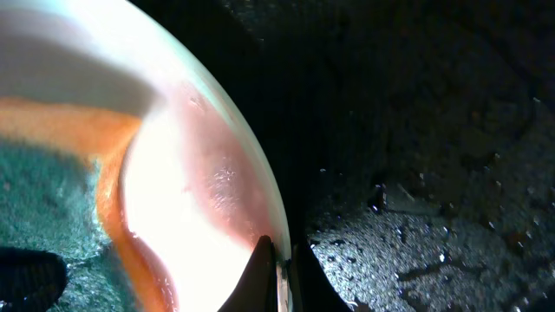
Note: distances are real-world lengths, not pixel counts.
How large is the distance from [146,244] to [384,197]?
9.2cm

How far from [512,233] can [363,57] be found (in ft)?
0.247

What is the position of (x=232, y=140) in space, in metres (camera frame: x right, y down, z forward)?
(-0.014, -0.005, 0.092)

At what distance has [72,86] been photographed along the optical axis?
98mm

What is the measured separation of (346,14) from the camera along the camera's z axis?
0.081m

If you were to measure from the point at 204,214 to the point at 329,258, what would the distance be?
0.157 ft

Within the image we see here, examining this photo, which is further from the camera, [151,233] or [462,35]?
[151,233]

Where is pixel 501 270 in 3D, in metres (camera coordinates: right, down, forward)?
(0.077, 0.040, 0.095)

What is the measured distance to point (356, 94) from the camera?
0.282 ft

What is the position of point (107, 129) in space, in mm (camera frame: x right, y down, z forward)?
(-60, -9, 101)

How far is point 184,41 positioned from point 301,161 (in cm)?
5.4

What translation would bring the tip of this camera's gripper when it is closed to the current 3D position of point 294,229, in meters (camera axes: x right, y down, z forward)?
(0.007, -0.008, 0.006)

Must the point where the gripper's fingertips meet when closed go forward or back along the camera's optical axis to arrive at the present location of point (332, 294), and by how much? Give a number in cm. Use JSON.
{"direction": "back", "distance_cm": 3.6}

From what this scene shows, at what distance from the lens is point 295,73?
0.087 m

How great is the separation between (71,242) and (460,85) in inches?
6.15

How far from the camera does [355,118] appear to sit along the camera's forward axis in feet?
0.288

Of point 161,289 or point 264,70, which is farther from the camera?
point 161,289

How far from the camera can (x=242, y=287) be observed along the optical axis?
0.062 meters

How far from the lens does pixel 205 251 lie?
0.105m

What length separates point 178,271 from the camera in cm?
11.0

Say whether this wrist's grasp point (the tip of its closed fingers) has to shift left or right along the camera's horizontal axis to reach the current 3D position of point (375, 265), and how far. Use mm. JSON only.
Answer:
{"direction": "right", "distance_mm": 36}

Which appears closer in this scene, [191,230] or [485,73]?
[485,73]

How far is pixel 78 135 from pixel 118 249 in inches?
1.90

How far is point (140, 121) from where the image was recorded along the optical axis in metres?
0.097

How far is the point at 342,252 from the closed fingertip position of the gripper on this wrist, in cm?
2.5
